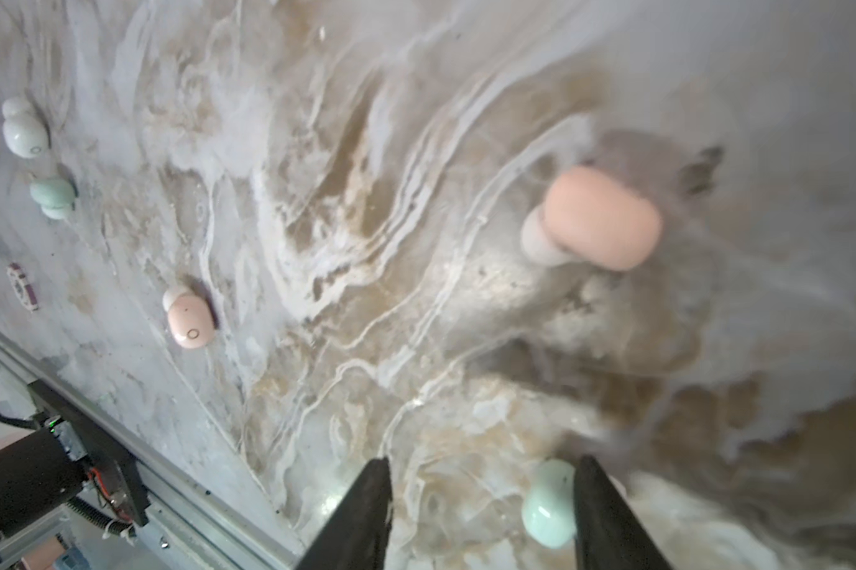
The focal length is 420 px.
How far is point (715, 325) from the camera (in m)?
0.082
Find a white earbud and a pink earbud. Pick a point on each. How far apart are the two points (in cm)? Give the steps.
White earbud: at (23, 128), depth ≈ 21.0 cm
Pink earbud: at (595, 225), depth ≈ 7.4 cm
Gap in the image plane ≈ 25.7 cm
Depth gap = 21.0 - 7.4 = 13.6 cm
Total distance = √(gap in the image plane² + depth gap²) = √(25.7² + 13.6²) = 29.1 cm
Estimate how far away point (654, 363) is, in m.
0.090
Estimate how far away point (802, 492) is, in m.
0.083
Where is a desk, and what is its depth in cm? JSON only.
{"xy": [799, 66], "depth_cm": 6.4}
